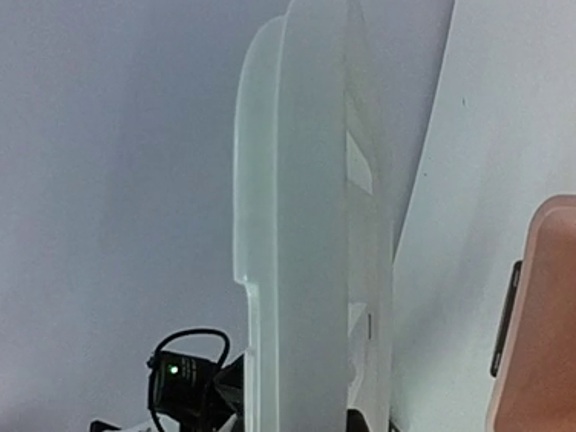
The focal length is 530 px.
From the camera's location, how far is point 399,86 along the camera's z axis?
84.4cm

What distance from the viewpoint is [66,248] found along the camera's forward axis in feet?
2.453

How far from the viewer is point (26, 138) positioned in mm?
703

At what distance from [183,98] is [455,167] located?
1.374ft

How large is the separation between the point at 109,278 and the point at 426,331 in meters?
0.481

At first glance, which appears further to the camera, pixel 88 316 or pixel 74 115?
pixel 88 316

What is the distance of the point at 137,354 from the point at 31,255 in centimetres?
22.9

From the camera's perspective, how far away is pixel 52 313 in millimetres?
758

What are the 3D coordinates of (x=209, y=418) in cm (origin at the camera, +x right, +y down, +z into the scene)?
(-7.4, 19.1, 46.7)

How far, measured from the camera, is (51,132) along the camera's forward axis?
0.713m

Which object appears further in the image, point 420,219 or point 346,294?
point 420,219

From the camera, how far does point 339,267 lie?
0.242 ft

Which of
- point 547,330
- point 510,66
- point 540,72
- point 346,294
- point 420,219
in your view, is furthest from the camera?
point 420,219

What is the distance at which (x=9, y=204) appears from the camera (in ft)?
2.339

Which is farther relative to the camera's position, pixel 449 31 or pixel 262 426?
pixel 449 31

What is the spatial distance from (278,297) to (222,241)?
29.27 inches

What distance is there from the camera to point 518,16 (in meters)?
0.655

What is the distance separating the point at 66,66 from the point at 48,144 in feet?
0.385

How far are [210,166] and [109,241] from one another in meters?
0.192

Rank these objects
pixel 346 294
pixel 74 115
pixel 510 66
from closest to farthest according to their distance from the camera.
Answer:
pixel 346 294 < pixel 510 66 < pixel 74 115

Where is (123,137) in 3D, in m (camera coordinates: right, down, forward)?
(-0.243, -0.113, 0.743)

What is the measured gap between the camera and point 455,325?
0.684 meters

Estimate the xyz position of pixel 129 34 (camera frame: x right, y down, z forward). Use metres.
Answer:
(-0.235, -0.263, 0.717)
